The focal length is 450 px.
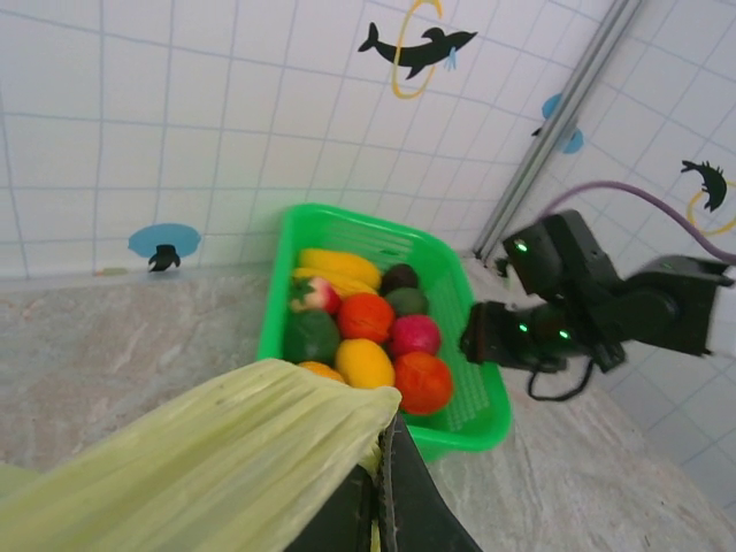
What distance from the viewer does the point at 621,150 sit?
2.427 ft

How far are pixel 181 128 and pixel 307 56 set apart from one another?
0.169m

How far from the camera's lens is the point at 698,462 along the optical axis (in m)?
0.679

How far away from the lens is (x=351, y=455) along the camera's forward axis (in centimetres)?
7.2

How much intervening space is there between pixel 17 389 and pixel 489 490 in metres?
0.488

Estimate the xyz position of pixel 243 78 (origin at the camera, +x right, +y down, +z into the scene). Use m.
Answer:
(-0.141, -0.227, 0.510)

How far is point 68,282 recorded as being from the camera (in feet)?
1.775

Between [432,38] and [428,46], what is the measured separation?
0.037 feet

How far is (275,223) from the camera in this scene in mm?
672

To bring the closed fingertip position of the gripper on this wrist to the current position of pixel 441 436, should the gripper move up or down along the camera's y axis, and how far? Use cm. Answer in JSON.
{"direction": "down", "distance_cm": 11.3}

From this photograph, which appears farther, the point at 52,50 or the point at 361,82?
the point at 361,82

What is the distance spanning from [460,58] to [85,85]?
47.1cm

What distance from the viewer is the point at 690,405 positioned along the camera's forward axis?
2.240 ft

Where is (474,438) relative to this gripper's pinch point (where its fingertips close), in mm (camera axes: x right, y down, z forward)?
(100, 119, 329)

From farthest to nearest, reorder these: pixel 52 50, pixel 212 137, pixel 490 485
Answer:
pixel 212 137 > pixel 490 485 > pixel 52 50

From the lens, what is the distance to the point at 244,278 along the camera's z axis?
63.7 centimetres

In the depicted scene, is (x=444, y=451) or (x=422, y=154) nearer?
(x=444, y=451)

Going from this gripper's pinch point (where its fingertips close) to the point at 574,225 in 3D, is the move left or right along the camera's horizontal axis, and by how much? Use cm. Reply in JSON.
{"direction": "right", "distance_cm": 17.3}

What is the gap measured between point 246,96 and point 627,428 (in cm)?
69.6

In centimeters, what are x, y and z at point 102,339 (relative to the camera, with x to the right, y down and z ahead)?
(-28.7, 6.7, 48.6)

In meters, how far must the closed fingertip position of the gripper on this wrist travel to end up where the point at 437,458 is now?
0.442

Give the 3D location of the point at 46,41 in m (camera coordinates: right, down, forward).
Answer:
(-0.290, -0.214, 0.404)

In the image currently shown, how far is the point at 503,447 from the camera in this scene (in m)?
0.554

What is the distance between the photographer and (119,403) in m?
0.437

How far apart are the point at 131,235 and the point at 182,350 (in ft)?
0.570

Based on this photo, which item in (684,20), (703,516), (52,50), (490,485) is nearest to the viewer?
(52,50)

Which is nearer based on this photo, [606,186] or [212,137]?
[212,137]
